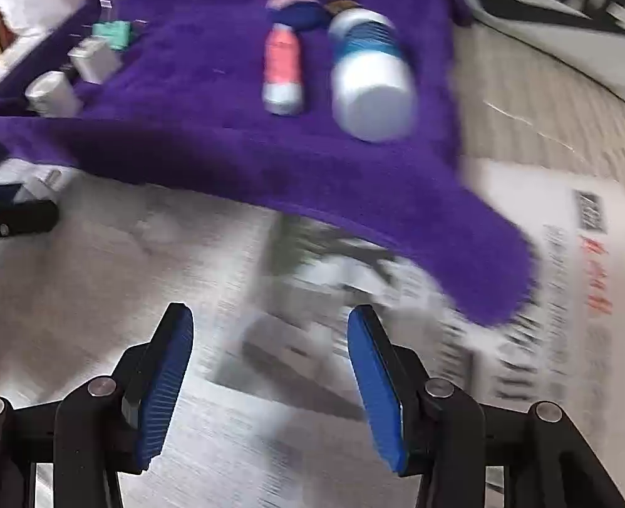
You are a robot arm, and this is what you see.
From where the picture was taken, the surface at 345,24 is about 18 cm away.
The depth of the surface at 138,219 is 18 cm.
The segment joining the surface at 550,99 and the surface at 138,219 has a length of 25 cm.
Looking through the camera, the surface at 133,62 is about 25 cm away.
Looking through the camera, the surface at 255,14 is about 26 cm away.
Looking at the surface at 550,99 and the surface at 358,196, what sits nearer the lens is the surface at 358,196.
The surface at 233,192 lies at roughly 17 cm from the camera.
